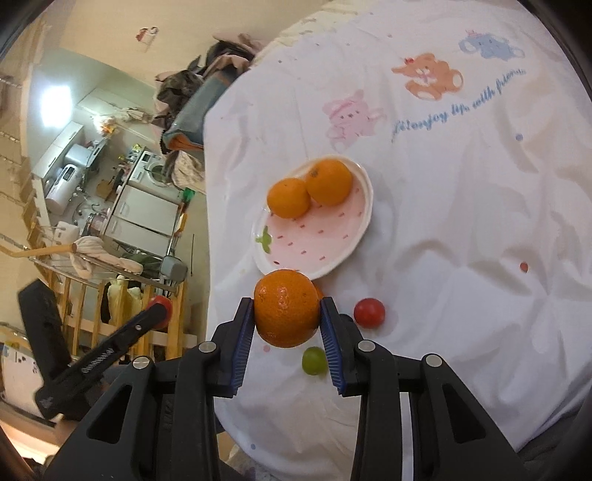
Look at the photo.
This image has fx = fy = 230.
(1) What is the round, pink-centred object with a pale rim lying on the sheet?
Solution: It is a plate.
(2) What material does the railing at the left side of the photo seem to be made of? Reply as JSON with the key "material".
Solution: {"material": "wood"}
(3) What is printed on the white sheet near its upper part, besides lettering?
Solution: Cartoon animals in pink, orange and blue are printed on it.
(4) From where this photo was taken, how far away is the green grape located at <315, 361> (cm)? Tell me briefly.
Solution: Estimated at 21.6cm.
